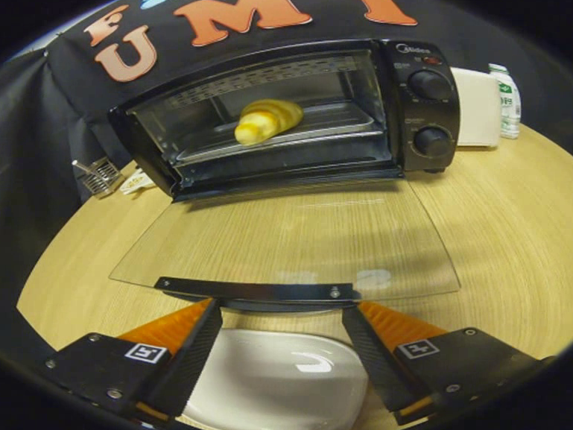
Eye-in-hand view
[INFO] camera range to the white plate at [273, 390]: 11.8 cm.
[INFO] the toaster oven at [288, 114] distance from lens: 25.6 cm.
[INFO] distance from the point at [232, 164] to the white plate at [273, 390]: 27.5 cm.
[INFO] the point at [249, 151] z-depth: 26.8 cm.
